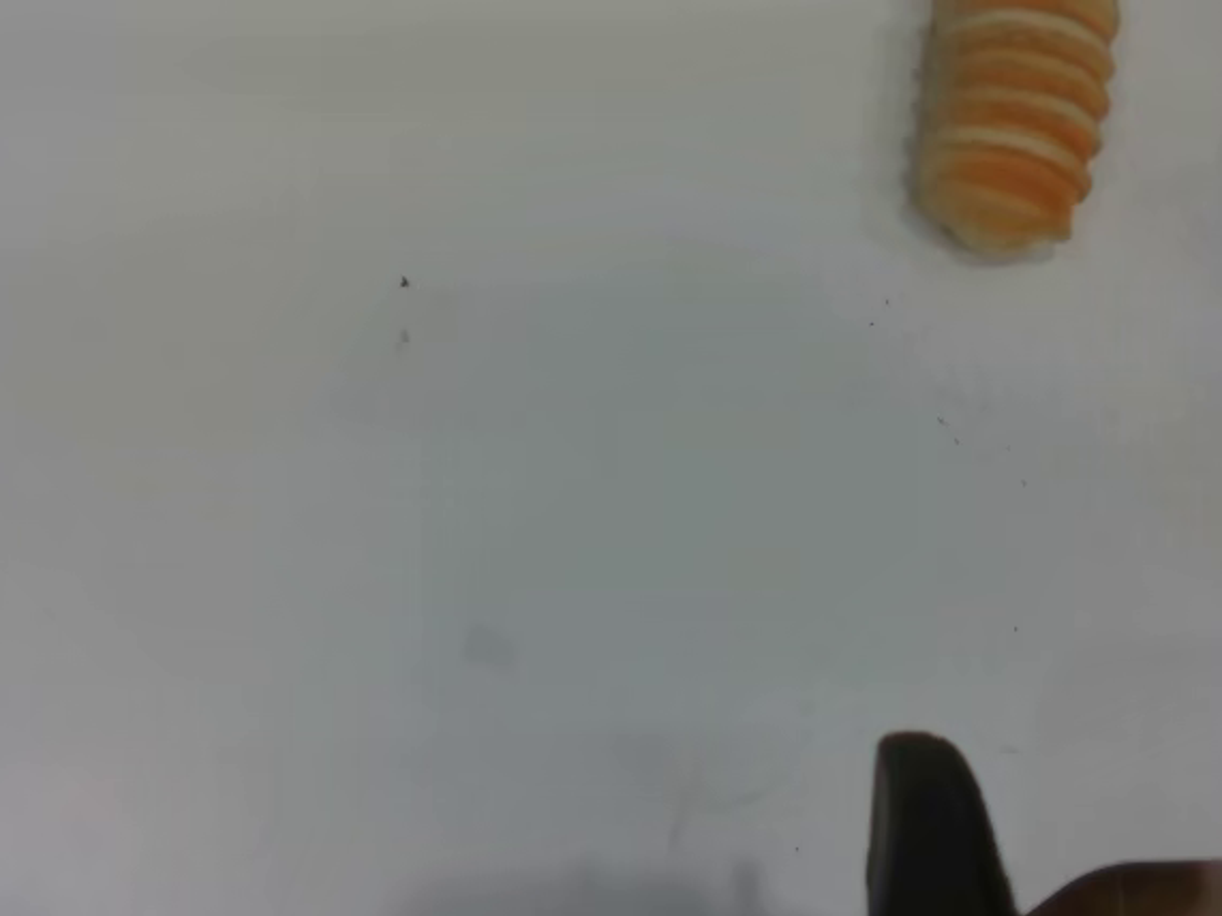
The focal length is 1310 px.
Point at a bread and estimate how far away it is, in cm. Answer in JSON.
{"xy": [1017, 118], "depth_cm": 45.0}
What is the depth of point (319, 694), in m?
0.434
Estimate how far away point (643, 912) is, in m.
0.420
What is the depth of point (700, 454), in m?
0.458
